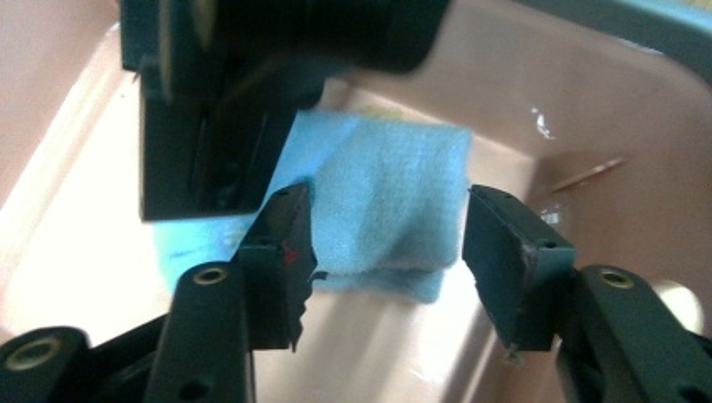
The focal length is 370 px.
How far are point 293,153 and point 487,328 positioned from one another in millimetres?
109

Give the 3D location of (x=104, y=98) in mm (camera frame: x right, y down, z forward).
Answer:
(-129, -53, 186)

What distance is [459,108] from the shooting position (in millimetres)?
163

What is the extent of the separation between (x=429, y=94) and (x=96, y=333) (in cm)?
18.8

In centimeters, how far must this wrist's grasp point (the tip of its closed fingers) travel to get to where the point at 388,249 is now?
2.3

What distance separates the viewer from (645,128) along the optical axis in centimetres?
11.1

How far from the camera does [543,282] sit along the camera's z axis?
7.1cm

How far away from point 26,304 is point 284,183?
0.462ft

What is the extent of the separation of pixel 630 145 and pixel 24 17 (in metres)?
0.247

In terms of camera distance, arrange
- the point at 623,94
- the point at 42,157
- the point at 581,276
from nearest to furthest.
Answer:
the point at 581,276 → the point at 623,94 → the point at 42,157

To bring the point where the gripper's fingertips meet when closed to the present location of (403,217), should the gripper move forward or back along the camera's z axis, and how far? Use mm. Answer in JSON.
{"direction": "forward", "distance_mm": 20}

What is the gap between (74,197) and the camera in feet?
0.583

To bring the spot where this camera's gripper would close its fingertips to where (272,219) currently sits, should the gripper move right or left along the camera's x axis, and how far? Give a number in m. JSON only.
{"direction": "left", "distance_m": 0.029}

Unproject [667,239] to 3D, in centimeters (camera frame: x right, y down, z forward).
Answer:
(9.3, 1.1, 10.8)

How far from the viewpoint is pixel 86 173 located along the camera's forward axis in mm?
180

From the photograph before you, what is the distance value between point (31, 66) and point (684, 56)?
0.801 ft

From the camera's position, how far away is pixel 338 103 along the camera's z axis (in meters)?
0.177

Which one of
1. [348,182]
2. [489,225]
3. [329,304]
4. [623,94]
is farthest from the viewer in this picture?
[329,304]

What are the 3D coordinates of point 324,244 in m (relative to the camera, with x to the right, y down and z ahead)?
(-0.012, 0.016, 0.137)

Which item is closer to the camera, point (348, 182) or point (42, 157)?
point (348, 182)

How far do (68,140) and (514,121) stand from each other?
0.213 metres

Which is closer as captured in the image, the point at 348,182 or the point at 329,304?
the point at 348,182

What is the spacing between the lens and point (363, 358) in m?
0.156

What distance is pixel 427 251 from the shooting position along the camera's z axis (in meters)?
0.133

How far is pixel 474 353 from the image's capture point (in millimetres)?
153

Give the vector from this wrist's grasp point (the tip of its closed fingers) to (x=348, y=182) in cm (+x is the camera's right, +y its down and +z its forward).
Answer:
(-1.3, -1.5, 2.7)

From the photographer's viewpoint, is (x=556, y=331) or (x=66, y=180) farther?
(x=66, y=180)
